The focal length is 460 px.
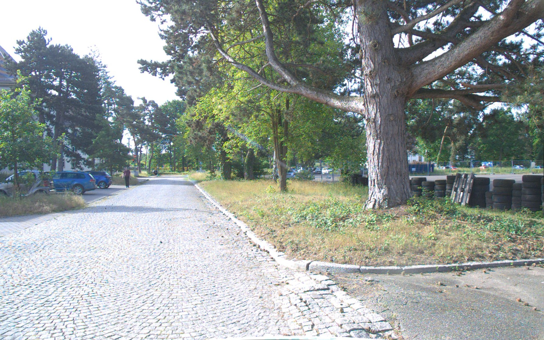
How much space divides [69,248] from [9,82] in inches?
2298

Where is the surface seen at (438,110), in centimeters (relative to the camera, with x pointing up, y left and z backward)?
(186, -561, -1583)

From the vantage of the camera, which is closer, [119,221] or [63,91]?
[119,221]

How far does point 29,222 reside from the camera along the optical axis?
46.9ft

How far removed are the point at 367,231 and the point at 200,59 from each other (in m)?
8.94

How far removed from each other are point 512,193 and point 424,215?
7.23m

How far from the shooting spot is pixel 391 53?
34.3 ft

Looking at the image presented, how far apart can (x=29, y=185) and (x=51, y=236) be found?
1148 cm

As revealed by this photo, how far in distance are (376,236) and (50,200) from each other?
1566cm

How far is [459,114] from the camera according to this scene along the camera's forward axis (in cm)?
1400

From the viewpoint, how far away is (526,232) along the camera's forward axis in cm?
808

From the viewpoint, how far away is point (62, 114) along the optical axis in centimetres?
5787

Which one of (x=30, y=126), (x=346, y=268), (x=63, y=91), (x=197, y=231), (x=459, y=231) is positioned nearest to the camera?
(x=346, y=268)

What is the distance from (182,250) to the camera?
881cm

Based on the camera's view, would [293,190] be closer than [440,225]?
No

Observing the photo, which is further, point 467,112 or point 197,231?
point 467,112

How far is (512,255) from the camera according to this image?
23.2ft

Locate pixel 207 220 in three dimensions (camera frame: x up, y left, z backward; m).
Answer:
(-1.56, 2.09, -13.91)

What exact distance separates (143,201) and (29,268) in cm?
1535

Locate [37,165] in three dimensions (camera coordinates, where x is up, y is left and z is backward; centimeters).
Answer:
(10, 1095, -2098)

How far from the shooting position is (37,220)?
14.8m

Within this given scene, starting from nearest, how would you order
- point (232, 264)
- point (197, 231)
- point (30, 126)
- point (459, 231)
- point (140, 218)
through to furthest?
point (232, 264)
point (459, 231)
point (197, 231)
point (140, 218)
point (30, 126)

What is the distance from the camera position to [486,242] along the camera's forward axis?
7.55 meters
